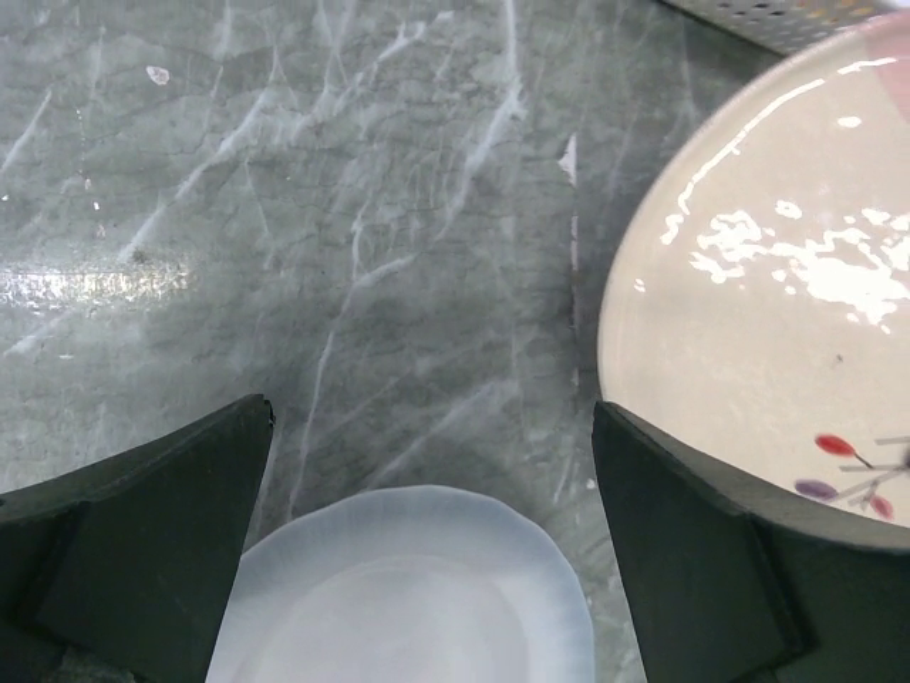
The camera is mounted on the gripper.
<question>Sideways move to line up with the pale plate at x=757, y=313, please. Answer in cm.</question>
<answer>right by 12.2 cm</answer>
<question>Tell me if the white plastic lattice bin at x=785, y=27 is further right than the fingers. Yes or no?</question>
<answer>yes</answer>
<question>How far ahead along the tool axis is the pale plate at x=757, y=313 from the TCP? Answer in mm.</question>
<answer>65 mm</answer>
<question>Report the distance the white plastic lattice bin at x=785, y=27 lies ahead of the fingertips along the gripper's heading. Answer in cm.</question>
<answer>22.4 cm</answer>
